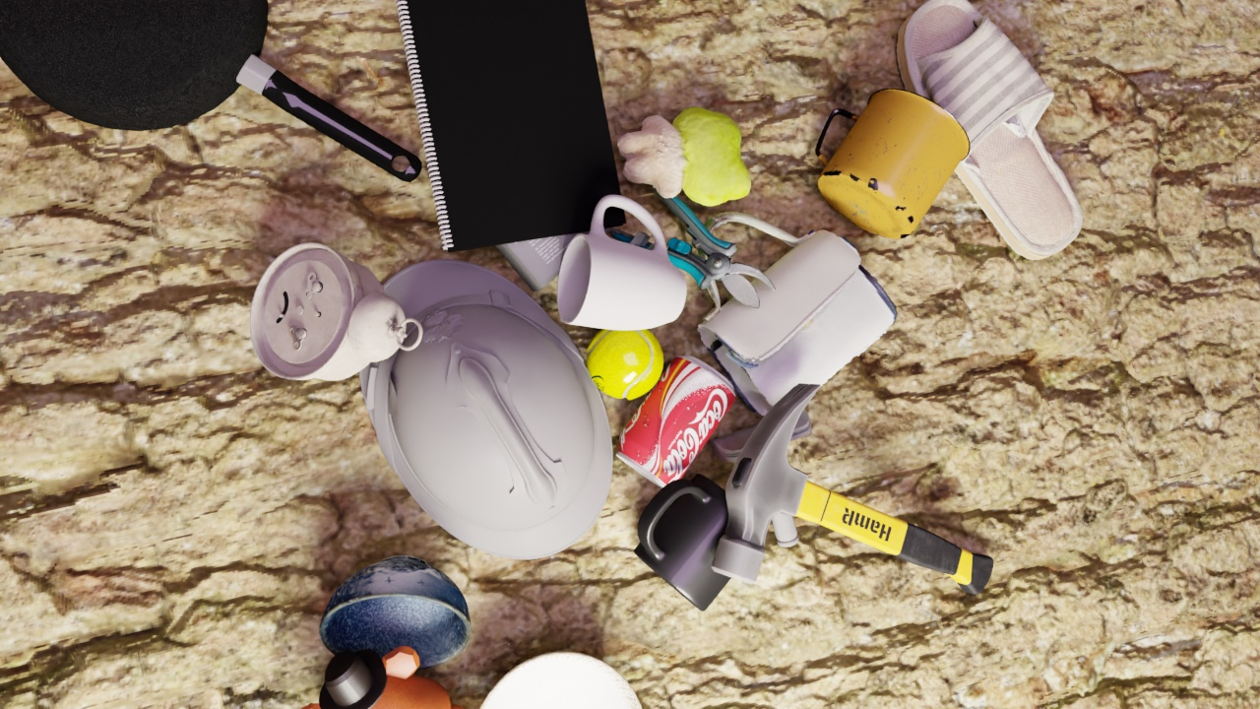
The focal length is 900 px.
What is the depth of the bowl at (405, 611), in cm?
71.6
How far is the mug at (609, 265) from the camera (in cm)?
72.4
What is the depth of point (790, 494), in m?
0.773
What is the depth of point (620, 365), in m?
0.732
